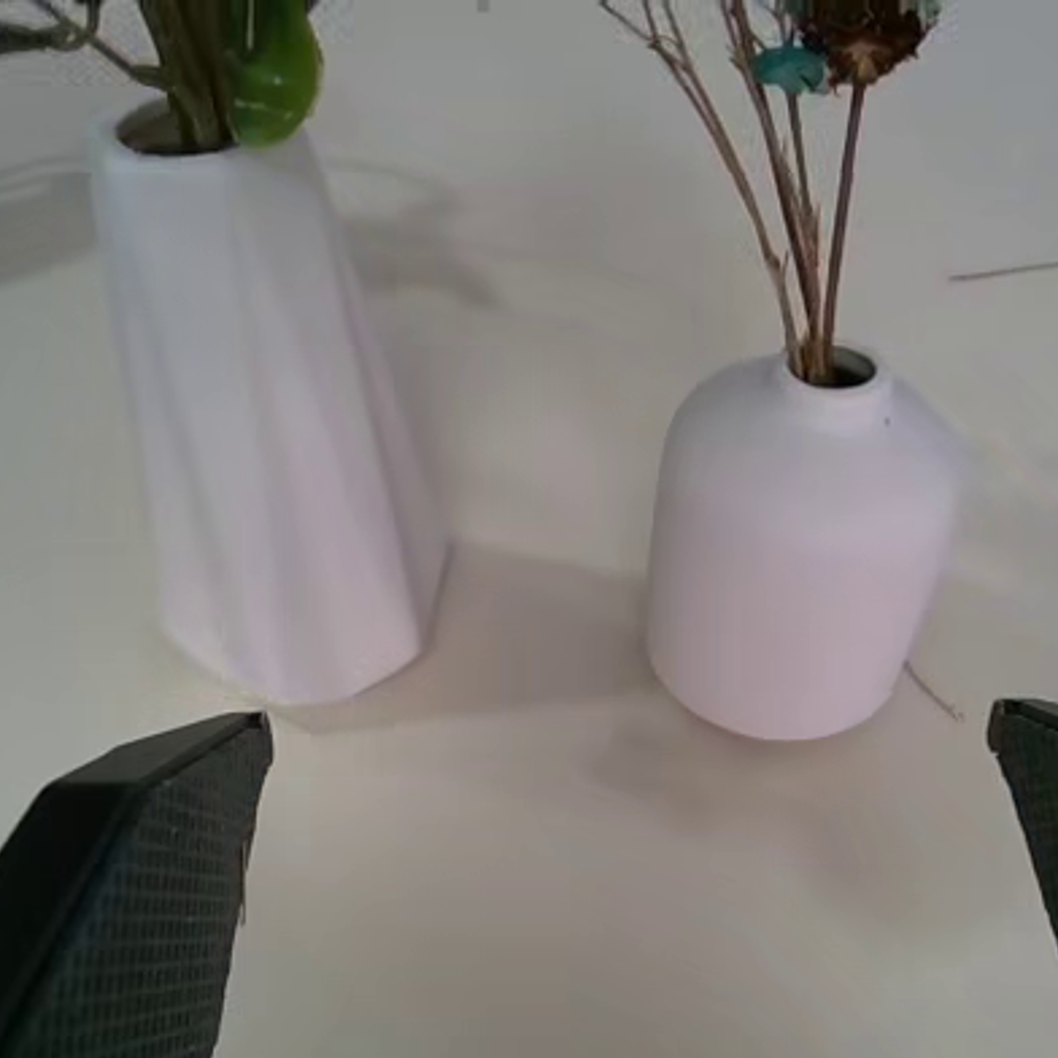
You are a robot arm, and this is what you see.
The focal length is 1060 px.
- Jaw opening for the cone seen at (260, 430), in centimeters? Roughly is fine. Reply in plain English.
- Width-wise, the cone seen at (260, 430) comes in at 6 centimeters.
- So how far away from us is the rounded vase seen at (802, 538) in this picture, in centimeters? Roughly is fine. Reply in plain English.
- The rounded vase seen at (802, 538) is at a depth of 22 centimeters.
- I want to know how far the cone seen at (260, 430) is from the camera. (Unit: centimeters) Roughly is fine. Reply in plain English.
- The range from the camera to the cone seen at (260, 430) is 22 centimeters.
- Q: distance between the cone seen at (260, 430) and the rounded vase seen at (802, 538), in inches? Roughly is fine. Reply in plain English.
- Measured in 3D, the distance from the cone seen at (260, 430) to the rounded vase seen at (802, 538) is 5 inches.
